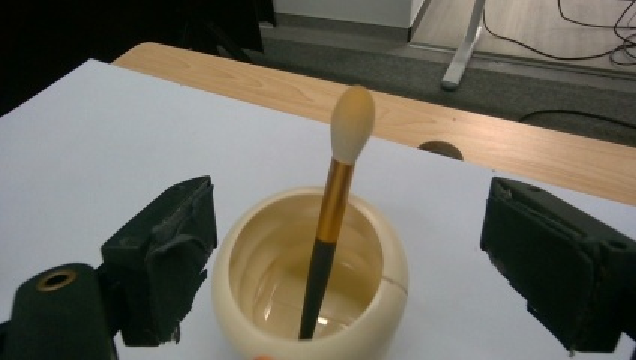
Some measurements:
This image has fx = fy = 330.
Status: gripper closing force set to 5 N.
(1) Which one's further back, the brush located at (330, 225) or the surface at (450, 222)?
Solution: surface at (450, 222)
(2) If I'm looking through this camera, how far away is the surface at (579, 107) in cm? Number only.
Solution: 119.4
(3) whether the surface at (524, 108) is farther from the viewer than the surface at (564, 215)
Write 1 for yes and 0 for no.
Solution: 1
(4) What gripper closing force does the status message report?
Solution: The reported gripper closing force is 5 N.
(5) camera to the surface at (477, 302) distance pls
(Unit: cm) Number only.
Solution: 23.5
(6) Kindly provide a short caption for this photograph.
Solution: A soft-tipped brush rests in a cream cup between two gripper jaws.
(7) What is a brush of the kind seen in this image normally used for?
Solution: It is normally used for applying powder or other cosmetics.
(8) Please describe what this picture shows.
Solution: A brush with a pale, rounded tip stands upright in a cream-coloured cup on a white surface, with dark gripper jaws on either side.
